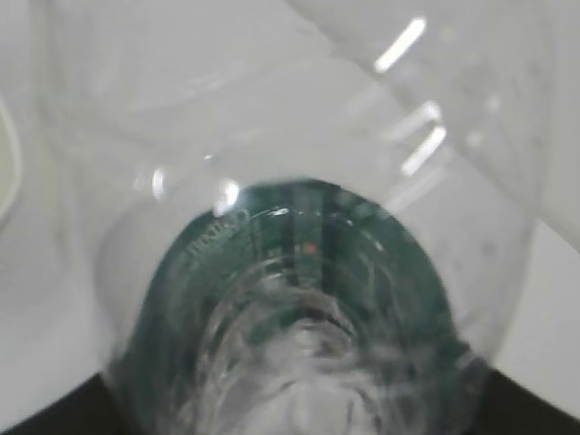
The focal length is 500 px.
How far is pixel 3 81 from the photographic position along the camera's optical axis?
14.24 inches

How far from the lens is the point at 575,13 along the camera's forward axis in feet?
1.33

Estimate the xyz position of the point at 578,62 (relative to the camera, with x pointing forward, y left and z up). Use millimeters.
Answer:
(427, -249, 134)

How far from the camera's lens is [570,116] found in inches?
17.99

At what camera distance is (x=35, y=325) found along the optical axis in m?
0.29

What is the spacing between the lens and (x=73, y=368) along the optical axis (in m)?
0.29

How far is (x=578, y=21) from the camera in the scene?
408 millimetres

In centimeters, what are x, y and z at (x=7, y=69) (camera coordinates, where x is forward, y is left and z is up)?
(36.8, 20.8, 10.9)

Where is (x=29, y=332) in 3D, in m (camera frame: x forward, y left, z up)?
(0.289, 0.148, -0.065)

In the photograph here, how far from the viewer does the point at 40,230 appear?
0.32 meters

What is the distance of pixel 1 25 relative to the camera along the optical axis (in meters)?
0.39

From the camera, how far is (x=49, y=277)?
0.31m
